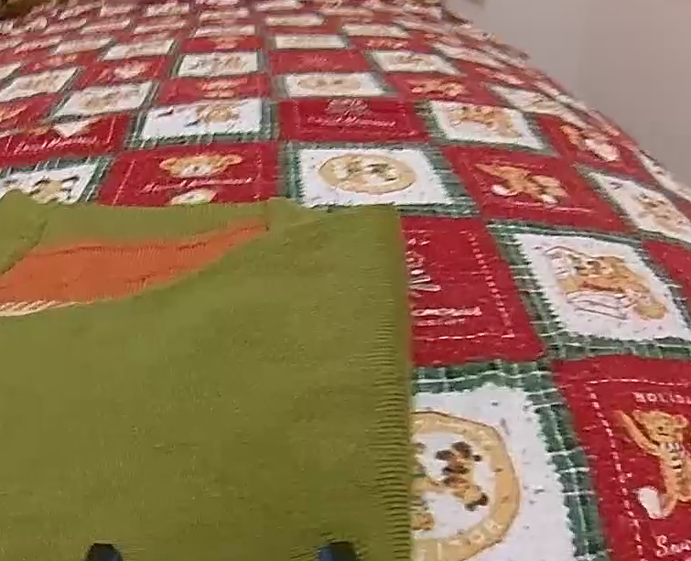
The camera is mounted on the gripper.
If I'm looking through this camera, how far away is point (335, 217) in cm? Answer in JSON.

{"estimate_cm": 20.4}

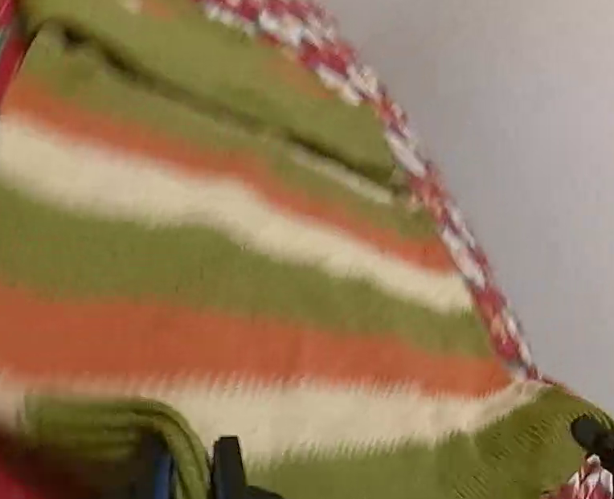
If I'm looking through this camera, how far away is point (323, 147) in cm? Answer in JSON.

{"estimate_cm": 41.4}

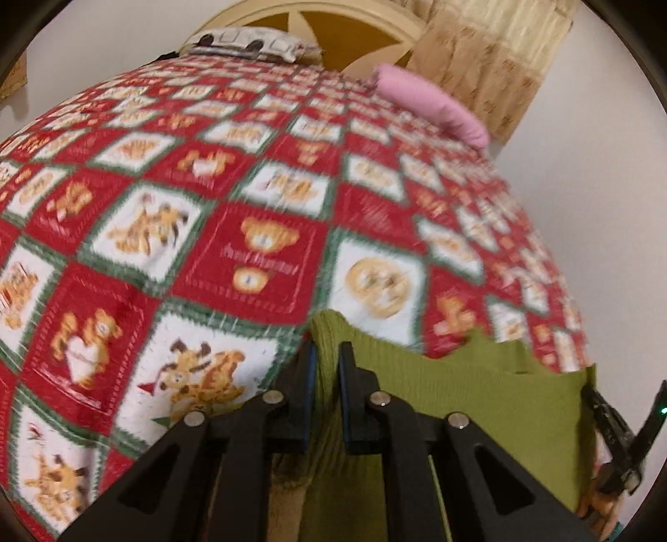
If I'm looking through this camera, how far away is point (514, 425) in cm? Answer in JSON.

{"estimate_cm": 14.0}

